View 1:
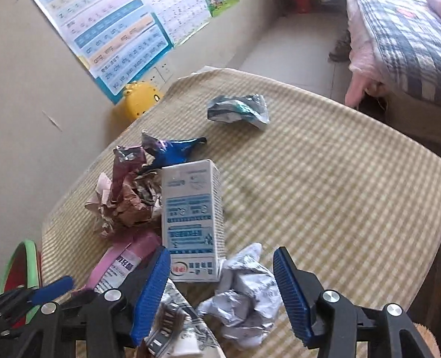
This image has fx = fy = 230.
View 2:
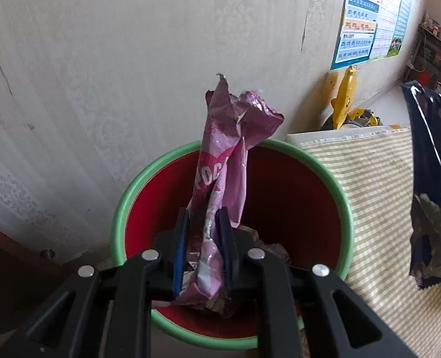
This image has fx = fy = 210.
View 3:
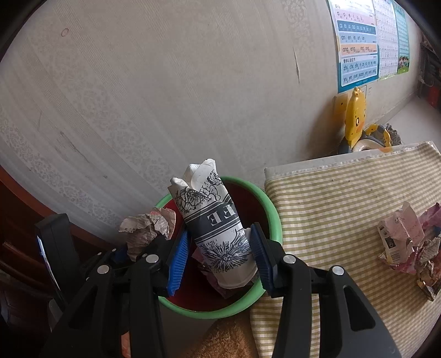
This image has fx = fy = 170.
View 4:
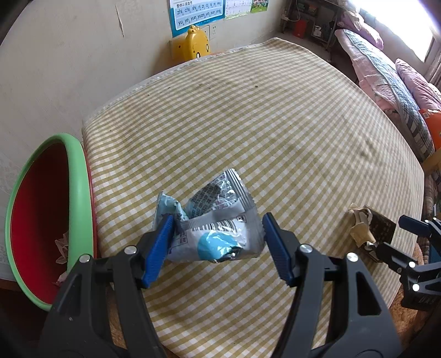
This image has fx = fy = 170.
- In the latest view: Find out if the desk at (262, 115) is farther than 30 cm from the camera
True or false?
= false
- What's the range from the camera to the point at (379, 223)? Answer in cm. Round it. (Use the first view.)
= 18
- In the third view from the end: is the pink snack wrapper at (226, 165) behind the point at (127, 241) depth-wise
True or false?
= false
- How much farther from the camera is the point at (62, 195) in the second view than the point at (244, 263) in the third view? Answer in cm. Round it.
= 26
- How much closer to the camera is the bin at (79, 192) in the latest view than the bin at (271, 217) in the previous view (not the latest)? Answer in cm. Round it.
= 10
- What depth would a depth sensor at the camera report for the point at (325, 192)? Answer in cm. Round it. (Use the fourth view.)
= 16
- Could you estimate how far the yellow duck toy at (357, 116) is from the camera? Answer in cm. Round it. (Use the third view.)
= 42
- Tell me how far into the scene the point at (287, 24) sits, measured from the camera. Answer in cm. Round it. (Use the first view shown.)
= 160
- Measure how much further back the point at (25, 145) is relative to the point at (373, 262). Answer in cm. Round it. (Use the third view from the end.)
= 4
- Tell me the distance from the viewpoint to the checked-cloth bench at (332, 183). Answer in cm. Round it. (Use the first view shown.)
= 23
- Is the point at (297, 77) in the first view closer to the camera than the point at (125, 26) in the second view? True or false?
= false
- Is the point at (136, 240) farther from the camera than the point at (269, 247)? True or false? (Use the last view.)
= true
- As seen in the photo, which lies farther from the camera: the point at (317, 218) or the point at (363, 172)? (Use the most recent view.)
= point at (363, 172)
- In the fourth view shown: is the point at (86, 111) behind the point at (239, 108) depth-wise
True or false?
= true
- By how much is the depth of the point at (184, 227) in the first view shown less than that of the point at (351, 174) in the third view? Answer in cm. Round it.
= 4
